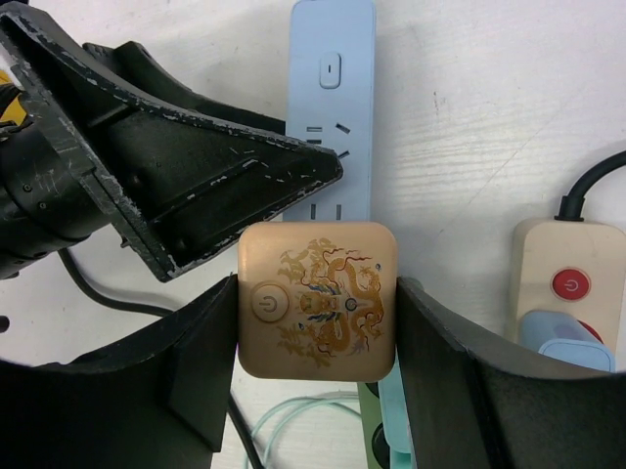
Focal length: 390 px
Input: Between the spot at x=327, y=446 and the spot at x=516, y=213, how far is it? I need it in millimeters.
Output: Roughly 201 mm.
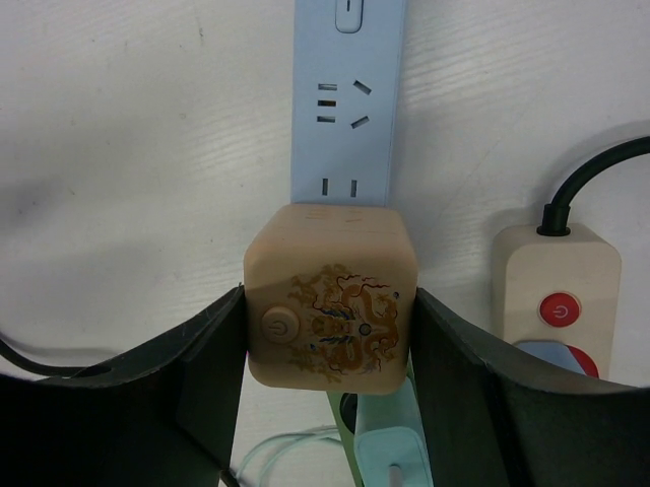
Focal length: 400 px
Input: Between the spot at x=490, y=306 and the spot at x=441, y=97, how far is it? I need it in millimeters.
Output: Roughly 109 mm.
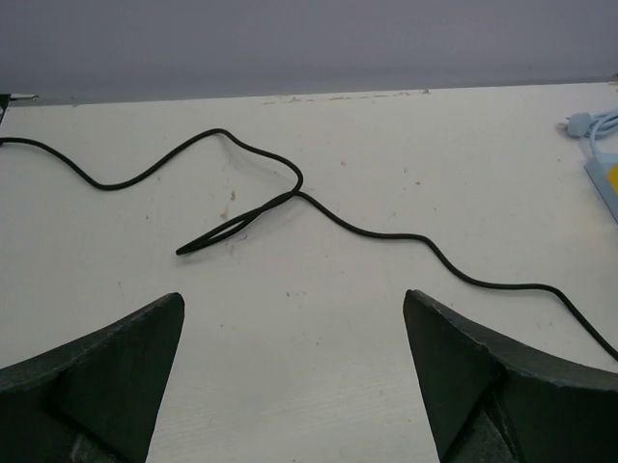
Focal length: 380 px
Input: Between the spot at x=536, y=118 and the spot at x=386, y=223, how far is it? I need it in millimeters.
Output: Roughly 372 mm.
